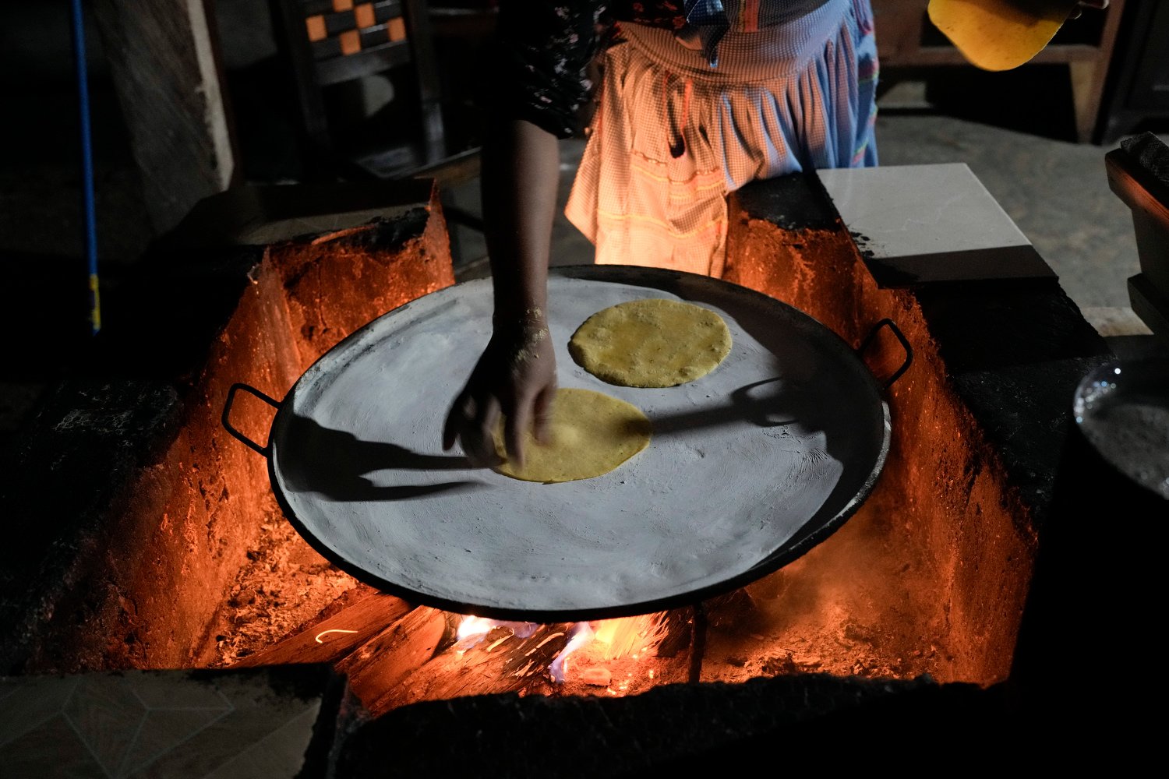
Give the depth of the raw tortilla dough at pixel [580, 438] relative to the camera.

111.1 centimetres or so.

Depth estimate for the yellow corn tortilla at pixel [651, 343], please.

It's roughly 122.3 centimetres from the lens.

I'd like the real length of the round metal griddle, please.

That's around 53.8 centimetres.

